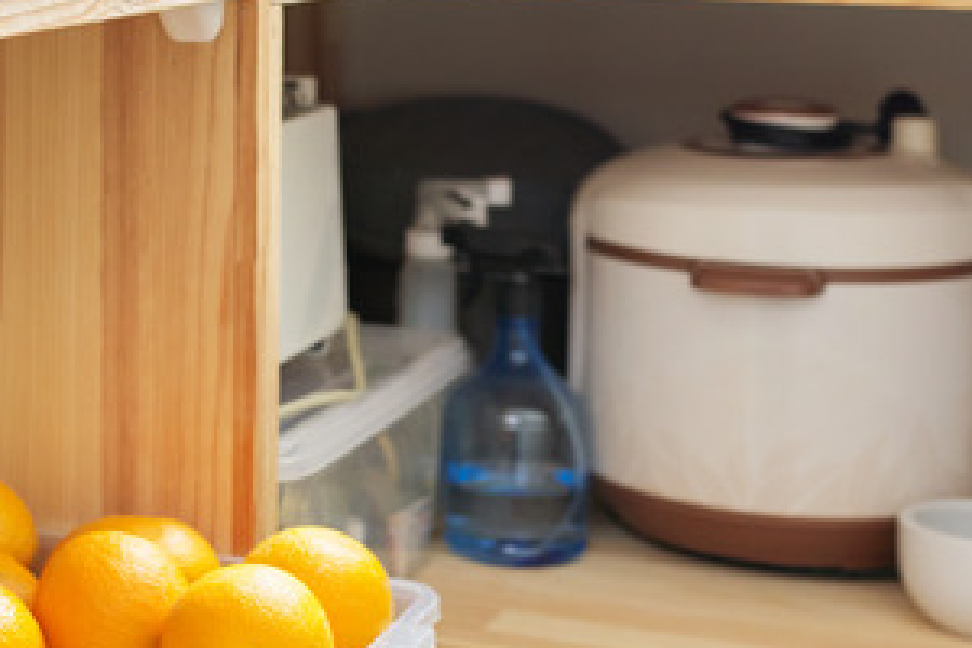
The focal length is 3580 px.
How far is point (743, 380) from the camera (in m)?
2.418
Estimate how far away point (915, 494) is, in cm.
242.2
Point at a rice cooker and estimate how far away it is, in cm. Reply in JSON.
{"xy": [792, 332], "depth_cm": 240.0}
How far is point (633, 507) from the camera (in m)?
2.505
